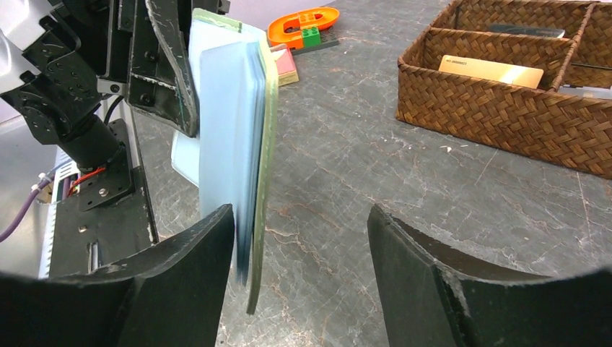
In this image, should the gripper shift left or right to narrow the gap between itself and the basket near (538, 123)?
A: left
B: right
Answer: B
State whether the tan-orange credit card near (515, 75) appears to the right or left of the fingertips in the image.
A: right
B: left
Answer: A
